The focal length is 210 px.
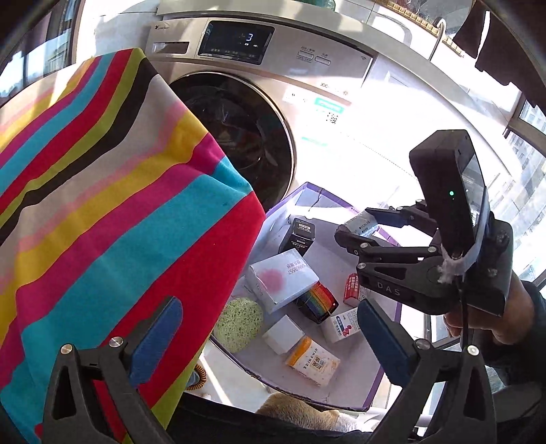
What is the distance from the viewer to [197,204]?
23.2 cm

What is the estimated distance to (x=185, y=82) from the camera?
390mm

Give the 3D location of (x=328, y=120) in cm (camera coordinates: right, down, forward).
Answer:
(13.1, -25.5, 41.1)

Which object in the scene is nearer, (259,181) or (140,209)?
(140,209)

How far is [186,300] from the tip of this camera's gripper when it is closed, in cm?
8.3

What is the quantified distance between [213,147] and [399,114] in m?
0.416

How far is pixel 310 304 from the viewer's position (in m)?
0.320

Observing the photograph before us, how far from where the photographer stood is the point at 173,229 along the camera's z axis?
202 mm

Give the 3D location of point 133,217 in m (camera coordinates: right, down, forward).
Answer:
(-0.149, -0.018, 0.195)

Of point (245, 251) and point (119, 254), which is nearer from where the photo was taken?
point (119, 254)

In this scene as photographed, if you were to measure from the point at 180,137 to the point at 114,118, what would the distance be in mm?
139

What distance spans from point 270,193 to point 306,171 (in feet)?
0.403

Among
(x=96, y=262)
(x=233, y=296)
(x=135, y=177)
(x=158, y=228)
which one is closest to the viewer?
(x=96, y=262)

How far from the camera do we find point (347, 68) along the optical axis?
31.0 cm

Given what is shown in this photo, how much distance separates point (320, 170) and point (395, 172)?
0.729 ft

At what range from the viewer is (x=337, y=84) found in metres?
0.342

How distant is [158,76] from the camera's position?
0.210m

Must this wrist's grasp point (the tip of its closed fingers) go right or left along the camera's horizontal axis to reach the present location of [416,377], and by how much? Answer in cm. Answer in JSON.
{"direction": "right", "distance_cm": 5.0}

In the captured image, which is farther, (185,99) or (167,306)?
(185,99)

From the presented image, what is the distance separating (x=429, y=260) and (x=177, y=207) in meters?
0.251

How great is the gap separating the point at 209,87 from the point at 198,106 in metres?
0.073

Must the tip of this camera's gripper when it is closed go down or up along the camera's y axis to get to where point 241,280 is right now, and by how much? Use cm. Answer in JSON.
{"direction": "down", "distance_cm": 3.6}

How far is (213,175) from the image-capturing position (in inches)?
10.94

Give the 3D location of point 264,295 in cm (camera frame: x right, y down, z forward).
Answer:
(-0.8, 8.5, 28.5)

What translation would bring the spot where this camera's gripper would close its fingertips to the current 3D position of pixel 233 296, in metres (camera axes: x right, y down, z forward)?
(-0.053, 0.057, 0.166)

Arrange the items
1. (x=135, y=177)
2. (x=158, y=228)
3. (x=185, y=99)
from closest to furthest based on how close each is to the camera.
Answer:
(x=158, y=228), (x=135, y=177), (x=185, y=99)

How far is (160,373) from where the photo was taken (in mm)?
117
